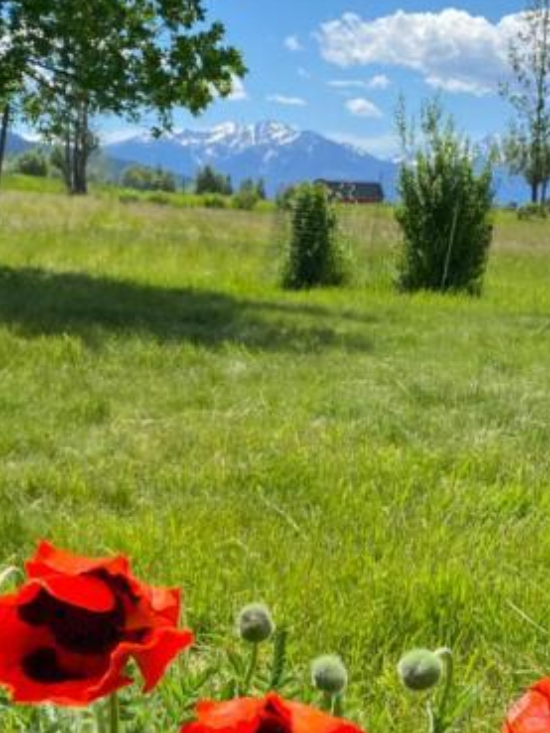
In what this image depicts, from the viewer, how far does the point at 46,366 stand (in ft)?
23.7

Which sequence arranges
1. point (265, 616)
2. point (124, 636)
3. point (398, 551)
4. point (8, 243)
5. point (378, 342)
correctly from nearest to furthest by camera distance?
point (124, 636)
point (265, 616)
point (398, 551)
point (378, 342)
point (8, 243)

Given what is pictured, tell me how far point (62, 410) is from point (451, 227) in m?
10.5

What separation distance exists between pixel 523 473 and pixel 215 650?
2398 millimetres

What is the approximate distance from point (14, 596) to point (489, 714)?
200cm

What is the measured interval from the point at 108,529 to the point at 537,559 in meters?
1.54

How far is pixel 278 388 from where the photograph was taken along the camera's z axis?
696cm

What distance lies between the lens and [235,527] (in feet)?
12.9

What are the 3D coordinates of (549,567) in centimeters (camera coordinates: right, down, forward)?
(96, 71, 374)

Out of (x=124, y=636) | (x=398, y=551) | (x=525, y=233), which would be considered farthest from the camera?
(x=525, y=233)

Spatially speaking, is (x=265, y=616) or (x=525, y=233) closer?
(x=265, y=616)

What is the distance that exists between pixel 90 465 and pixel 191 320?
571cm

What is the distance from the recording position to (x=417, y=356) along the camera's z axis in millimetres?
9043

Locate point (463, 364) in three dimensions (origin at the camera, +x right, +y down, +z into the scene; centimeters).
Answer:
(147, 2, 854)

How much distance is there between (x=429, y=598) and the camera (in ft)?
10.7

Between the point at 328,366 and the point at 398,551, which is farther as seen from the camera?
the point at 328,366

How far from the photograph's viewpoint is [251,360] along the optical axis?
8.13m

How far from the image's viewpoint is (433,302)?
13.8m

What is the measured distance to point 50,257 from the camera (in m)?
16.4

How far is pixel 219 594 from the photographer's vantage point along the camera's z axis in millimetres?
3195

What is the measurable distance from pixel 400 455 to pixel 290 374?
255 cm

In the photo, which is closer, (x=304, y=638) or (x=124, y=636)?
(x=124, y=636)

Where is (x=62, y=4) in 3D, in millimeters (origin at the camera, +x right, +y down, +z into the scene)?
(-2700, -4485, 13560)
